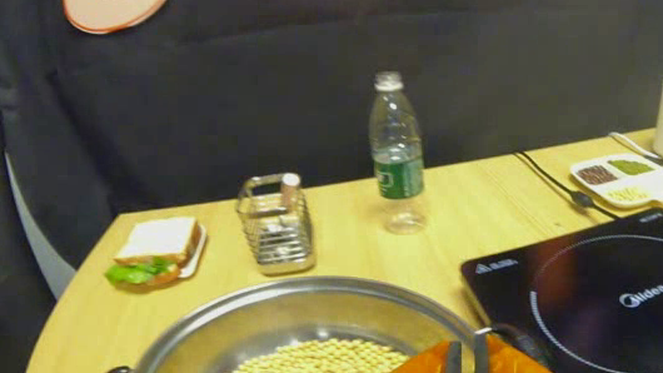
Find the distance between the spot at (484,232) and the camera. [cm]

49.7 centimeters

Tell me how far into the scene the plate located at (193,260) sits, measured from the camera. [cm]

54.0 centimeters

How far is the spot at (134,0) from where the picture was taken in cm?

62.6 centimeters

depth from camera for the black induction cooktop located at (659,313)
[cm]

22.8 centimeters

